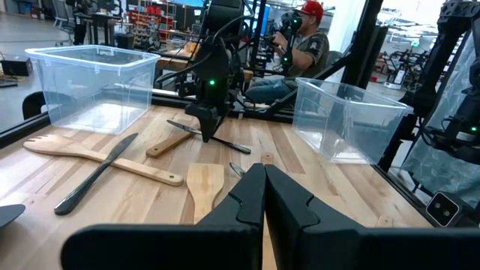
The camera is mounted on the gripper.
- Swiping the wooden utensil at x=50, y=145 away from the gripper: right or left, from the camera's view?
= left
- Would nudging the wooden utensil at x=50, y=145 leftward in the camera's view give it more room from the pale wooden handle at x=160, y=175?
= yes
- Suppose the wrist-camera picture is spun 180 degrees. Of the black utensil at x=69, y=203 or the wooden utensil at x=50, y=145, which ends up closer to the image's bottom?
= the wooden utensil
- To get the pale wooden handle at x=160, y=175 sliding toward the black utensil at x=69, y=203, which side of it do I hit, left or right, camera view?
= right
